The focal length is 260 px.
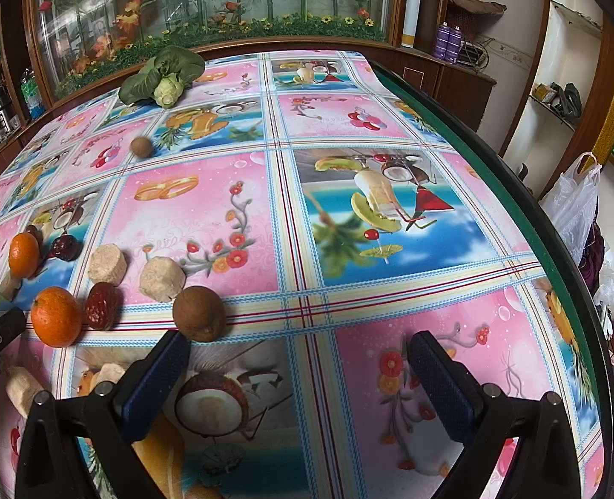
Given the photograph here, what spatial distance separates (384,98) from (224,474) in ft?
1.302

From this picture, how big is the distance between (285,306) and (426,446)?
0.299ft

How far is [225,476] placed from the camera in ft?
0.227

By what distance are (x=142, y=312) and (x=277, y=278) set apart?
72 mm

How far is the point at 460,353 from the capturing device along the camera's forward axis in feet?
0.341

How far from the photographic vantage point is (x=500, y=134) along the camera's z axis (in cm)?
101.6

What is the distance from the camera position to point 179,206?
0.516ft

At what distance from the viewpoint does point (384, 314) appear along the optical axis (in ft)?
0.384

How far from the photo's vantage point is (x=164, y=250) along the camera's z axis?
0.135 meters

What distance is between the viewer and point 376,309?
11.9cm

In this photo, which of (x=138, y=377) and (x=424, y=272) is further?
(x=424, y=272)

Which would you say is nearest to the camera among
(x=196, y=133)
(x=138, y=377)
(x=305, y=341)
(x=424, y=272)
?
(x=138, y=377)

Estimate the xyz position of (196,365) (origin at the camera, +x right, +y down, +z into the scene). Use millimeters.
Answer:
(-48, 50, 98)

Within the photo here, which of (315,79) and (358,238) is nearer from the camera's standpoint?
(358,238)

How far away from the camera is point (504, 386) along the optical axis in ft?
0.297

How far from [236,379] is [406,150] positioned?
217mm

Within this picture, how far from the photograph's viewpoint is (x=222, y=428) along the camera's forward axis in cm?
8.2

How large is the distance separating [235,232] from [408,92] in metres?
0.359

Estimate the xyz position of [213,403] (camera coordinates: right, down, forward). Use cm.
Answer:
(-3.8, 6.2, 8.9)

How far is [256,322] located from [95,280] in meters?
0.094

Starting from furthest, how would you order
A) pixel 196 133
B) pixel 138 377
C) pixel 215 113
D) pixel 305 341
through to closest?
pixel 215 113, pixel 196 133, pixel 305 341, pixel 138 377

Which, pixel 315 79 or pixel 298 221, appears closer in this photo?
pixel 298 221

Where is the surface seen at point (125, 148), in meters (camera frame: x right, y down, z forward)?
(-0.188, -0.108, 0.212)
